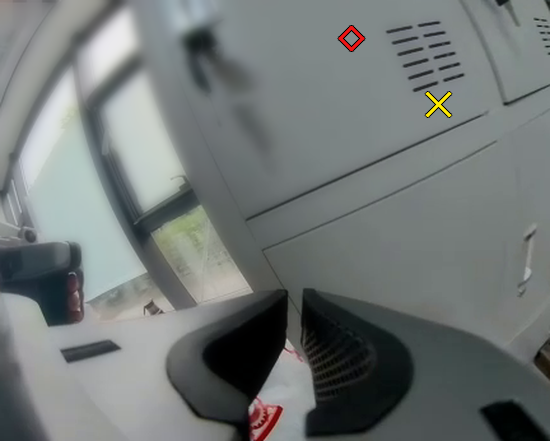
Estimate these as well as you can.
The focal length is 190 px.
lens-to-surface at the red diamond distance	10.4 cm.
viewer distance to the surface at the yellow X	11.1 cm.
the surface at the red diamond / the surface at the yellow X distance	9.5 cm.
